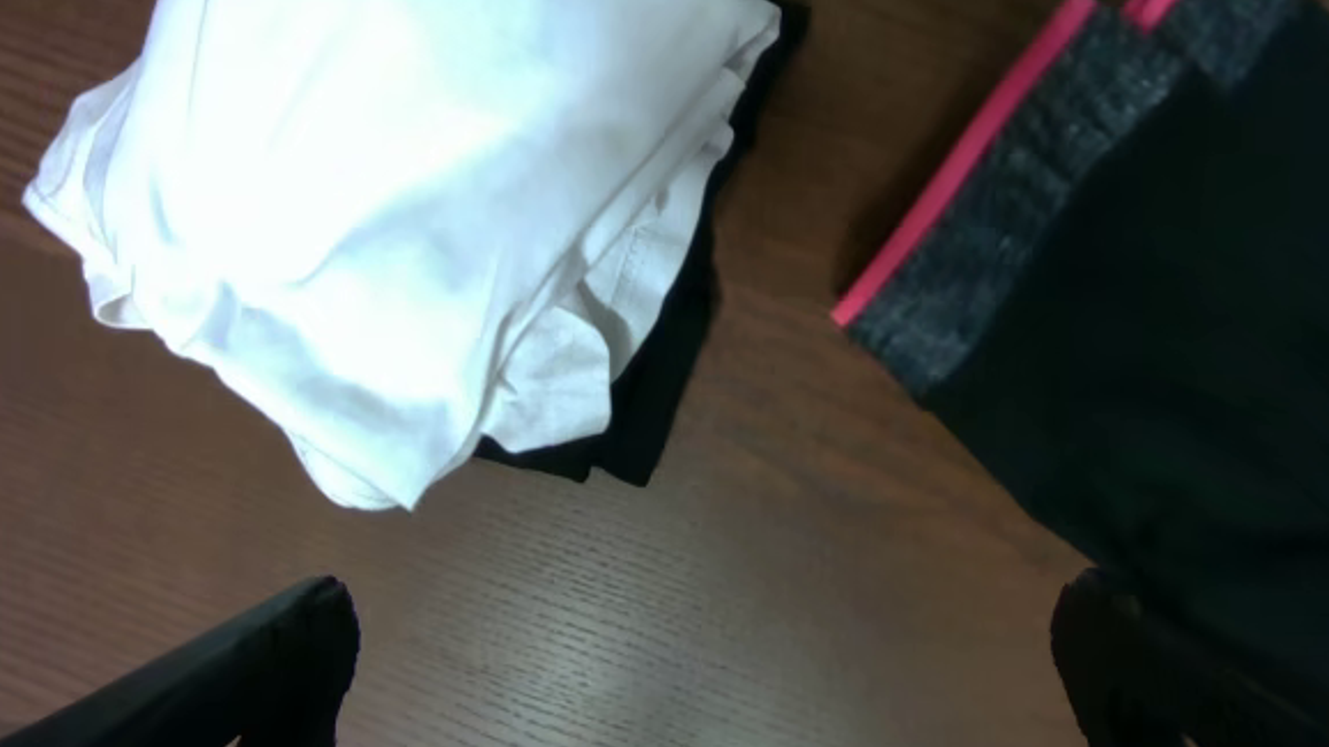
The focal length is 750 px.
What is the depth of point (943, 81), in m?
0.30
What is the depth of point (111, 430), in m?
0.30
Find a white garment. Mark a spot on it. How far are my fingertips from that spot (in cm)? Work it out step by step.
Where the fingertips would meet: at (700, 612), depth ≈ 9.5 cm
White garment: at (371, 187), depth ≈ 21.9 cm
Forward = object depth − fingertip depth = 21.9 − 9.5 = 12.4 cm
Right of the fingertips ≈ -9.8 cm
Down from the fingertips ≈ -8.1 cm
Total distance = √(forward² + right² + down²) = √(12.4² + (-9.8)² + (-8.1)²) = 17.8 cm
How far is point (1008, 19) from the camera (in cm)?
29.8
